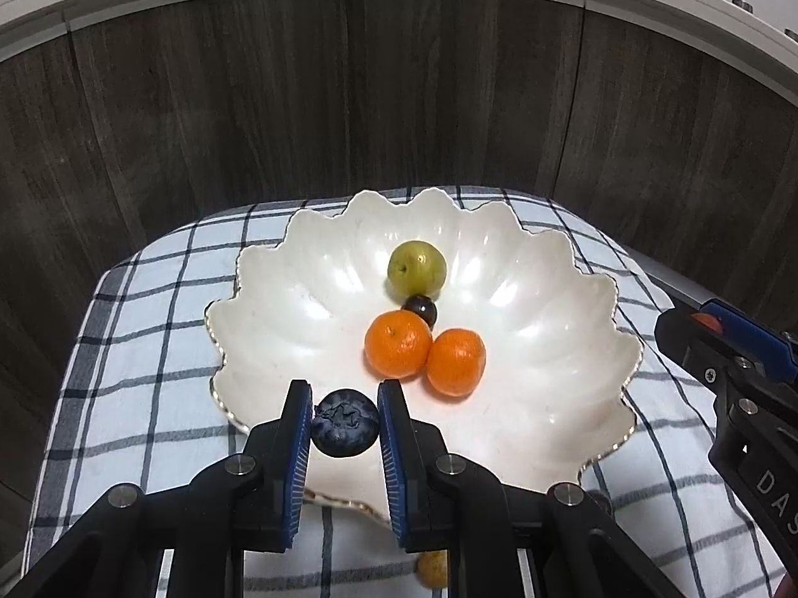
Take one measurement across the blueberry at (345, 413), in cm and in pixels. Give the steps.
True size: about 2.1 cm
Opposite edges: (345, 388), (345, 458)
Size in pixels = 458 - 388 = 70 px
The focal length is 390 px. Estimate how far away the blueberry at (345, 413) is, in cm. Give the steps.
Depth = focal length * true size / size in pixels = 390 * 2.1 / 70 = 11.7 cm
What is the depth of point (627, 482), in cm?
18.9
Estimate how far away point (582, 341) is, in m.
0.25
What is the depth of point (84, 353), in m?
0.28
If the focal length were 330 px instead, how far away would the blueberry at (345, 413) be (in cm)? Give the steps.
Depth = focal length * true size / size in pixels = 330 * 2.1 / 70 = 9.9 cm
